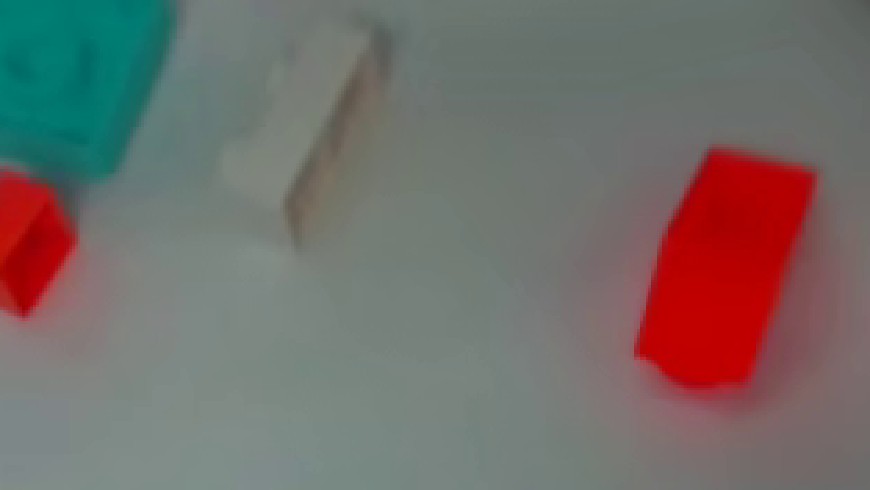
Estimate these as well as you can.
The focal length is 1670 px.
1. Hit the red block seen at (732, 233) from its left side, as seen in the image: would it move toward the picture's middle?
no
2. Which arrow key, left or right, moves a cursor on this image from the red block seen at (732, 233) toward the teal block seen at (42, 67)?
left
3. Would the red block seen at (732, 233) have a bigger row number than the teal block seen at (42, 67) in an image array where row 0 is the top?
yes
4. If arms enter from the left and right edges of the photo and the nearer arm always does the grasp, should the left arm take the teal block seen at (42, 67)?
yes
